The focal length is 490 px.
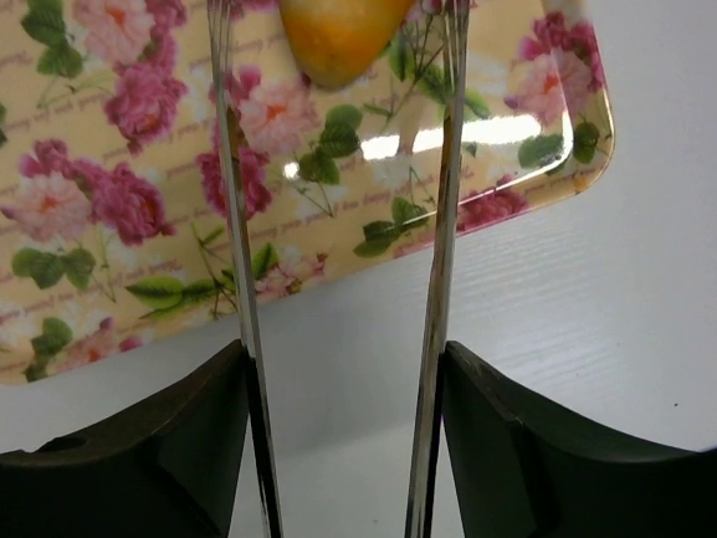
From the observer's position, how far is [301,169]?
21.4 centimetres

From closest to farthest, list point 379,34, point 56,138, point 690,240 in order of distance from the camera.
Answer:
1. point 379,34
2. point 56,138
3. point 690,240

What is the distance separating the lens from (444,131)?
213 millimetres

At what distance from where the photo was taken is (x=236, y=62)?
204 millimetres

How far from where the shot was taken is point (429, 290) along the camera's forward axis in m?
0.227

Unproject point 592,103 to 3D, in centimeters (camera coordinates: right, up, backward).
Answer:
(10.1, 7.1, -21.1)

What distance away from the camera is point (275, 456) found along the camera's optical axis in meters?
0.238

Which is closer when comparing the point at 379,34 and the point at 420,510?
the point at 379,34

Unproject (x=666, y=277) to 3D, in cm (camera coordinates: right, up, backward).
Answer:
(14.6, -0.4, -23.1)

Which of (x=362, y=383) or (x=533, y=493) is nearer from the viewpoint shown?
(x=533, y=493)

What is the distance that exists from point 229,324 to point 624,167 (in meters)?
0.193

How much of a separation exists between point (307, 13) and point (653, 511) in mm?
183

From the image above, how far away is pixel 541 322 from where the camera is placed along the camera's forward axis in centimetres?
23.2

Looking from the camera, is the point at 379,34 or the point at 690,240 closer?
the point at 379,34

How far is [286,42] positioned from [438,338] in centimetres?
14.6

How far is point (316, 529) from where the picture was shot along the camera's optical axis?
246mm

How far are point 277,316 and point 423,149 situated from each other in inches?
3.89

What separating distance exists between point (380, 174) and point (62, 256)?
146 mm

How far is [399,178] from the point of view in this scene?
21.6 centimetres

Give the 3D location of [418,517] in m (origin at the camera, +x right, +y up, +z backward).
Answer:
(0.031, -0.128, -0.247)

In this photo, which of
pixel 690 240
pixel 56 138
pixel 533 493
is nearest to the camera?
pixel 533 493

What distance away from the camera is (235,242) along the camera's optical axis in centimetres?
21.6

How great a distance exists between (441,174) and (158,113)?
0.124 meters
